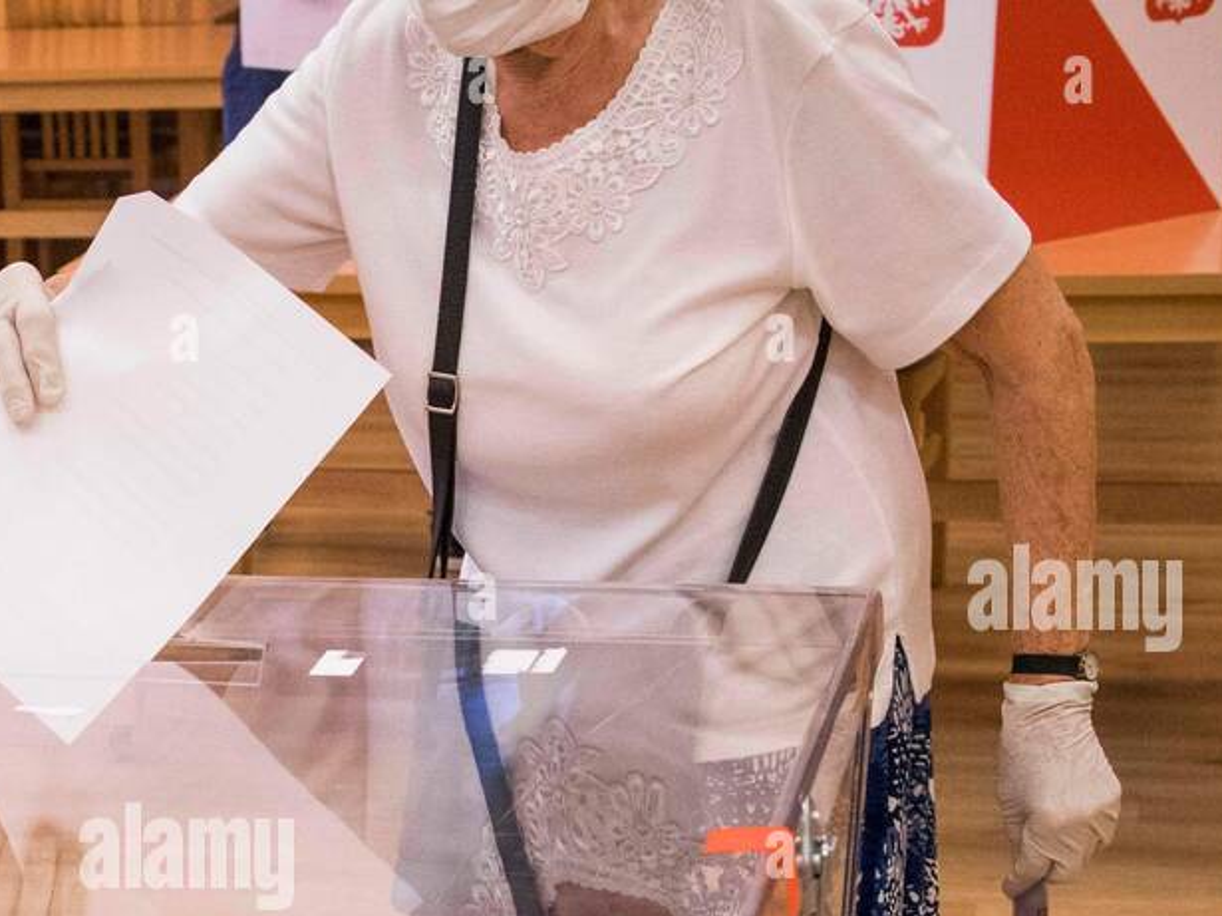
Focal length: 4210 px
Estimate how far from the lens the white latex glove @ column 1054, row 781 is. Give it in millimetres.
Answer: 2753 millimetres.
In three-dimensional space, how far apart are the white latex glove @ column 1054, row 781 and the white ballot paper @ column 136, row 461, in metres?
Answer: 0.666 metres.
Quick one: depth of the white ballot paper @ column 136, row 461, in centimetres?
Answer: 252.1 centimetres.
